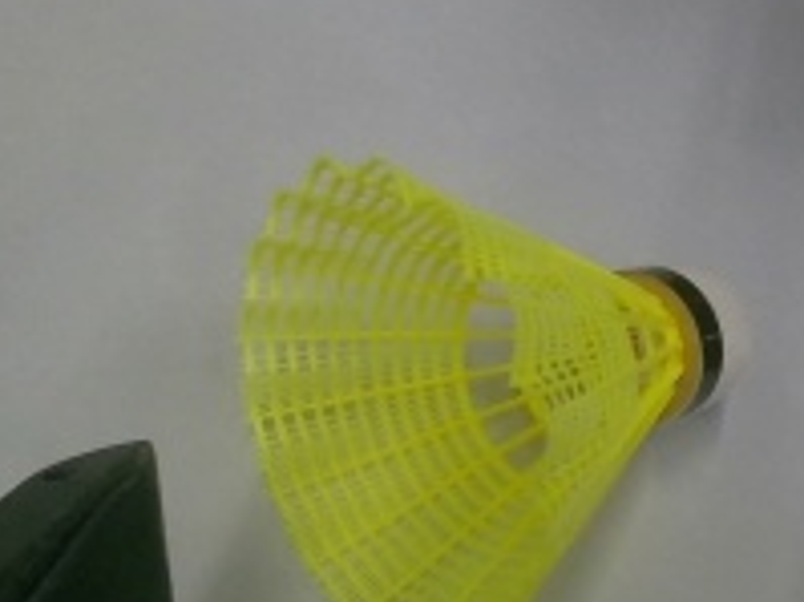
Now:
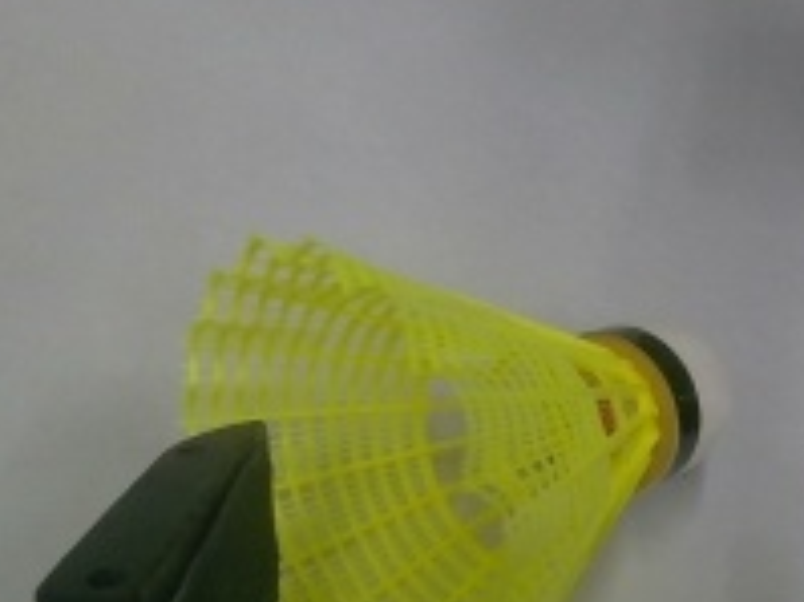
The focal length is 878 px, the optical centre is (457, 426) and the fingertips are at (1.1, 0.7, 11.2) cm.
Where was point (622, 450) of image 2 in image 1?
[649, 382]
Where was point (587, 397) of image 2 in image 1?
[622, 332]
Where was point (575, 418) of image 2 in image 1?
[610, 350]
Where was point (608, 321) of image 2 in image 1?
[644, 261]
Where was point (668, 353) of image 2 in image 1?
[697, 294]
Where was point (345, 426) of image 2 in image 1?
[389, 349]
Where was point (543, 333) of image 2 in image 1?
[587, 267]
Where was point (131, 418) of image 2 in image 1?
[188, 332]
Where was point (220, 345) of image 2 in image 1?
[278, 264]
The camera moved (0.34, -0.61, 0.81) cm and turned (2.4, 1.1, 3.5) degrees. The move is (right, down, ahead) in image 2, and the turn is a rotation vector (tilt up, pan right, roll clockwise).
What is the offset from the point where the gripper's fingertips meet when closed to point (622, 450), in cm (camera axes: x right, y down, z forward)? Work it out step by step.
In image 1: (649, 382)
Lens distortion: small
With the camera's turn undone = (649, 382) rotated by (-2.4, -1.1, -3.5) degrees = (629, 408)
Parallax in y = 408 - 450 = -42 px
Pixels from centre = 408 - 426 = -18 px
Depth = (focal length × move down - pixels from centre × move ahead) / parallax = (878 × (-0.61) - (-18) × 0.81) / (-42) = (-535.58 - (-14.58)) / (-42) = -521 / (-42) = 12.4 cm
Right of the camera = (x - centre x) × depth / focal length = (622 - 457) × 12.4 / 878 = 2.3 cm
Down from the camera = (y - centre y) × depth / focal length = (450 - 426) × 12.4 / 878 = 0.3 cm
From the fingertips = (right, down, depth) - fingertips = (2.3, 0.3, 12.4) - (1.1, 0.7, 11.2) = (1.2, -0.4, 1.2) cm
Would the fingertips close on that exact spot? maybe
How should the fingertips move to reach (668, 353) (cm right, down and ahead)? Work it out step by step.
In image 1: (697, 294)
Lens distortion: small
With the camera's turn undone = (697, 294) rotated by (-2.4, -1.1, -3.5) degrees = (670, 318)
Parallax in y = 318 - 353 = -35 px
Pixels from centre = 318 - 426 = -108 px
Depth = (focal length × move down - pixels from centre × move ahead) / parallax = (878 × (-0.61) - (-108) × 0.81) / (-35) = (-535.58 - (-87.48)) / (-35) = -448.1 / (-35) = 12.8 cm
Right of the camera = (x - centre x) × depth / focal length = (668 - 457) × 12.8 / 878 = 3.1 cm
Down from the camera = (y - centre y) × depth / focal length = (353 - 426) × 12.8 / 878 = -1.1 cm
From the fingertips = (right, down, depth) - fingertips = (3.1, -1.1, 12.8) - (1.1, 0.7, 11.2) = (2.0, -1.8, 1.6) cm
Would the fingertips close on that exact spot? no
